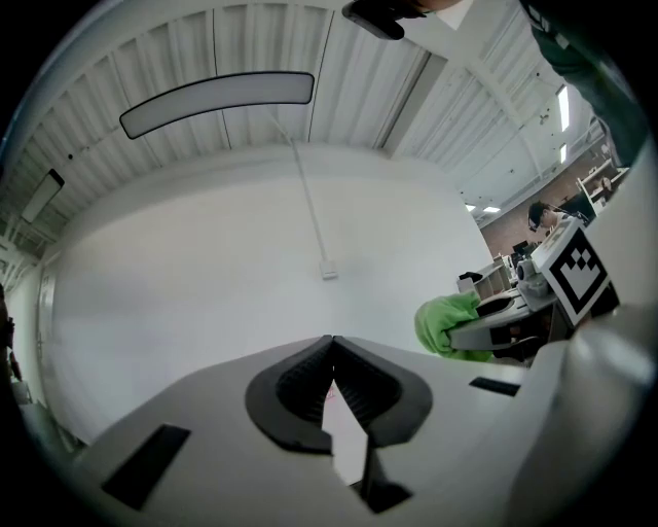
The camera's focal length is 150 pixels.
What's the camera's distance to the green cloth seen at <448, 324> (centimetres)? 15.0
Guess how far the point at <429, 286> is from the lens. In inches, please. 34.8
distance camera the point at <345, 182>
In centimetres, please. 103.7
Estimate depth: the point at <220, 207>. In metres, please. 0.776
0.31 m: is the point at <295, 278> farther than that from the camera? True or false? True
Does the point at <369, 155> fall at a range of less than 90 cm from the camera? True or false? False
